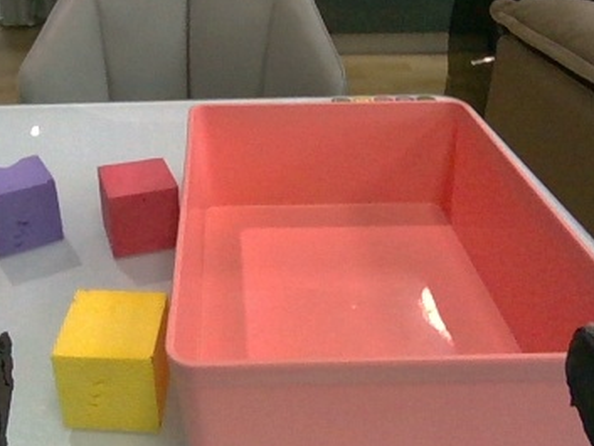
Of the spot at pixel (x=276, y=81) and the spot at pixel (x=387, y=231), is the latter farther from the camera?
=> no
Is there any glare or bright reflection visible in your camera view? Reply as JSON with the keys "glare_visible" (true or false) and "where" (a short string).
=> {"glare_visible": true, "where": "on the bottom of the container, with a small spot on the tabletop"}
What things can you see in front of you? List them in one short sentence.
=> I can see a pink bin, a purple block, a red block and a yellow block on a pale table, with a grey chair and a brown piece of furniture behind.
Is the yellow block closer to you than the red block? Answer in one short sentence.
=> Yes, the yellow block is closer to me than the red one.
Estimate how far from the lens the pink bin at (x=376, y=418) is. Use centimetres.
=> Measured from the camera, the pink bin at (x=376, y=418) is 34.7 cm away.
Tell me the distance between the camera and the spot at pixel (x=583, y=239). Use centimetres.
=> Looking through the camera, the spot at pixel (x=583, y=239) is about 43.1 cm away.
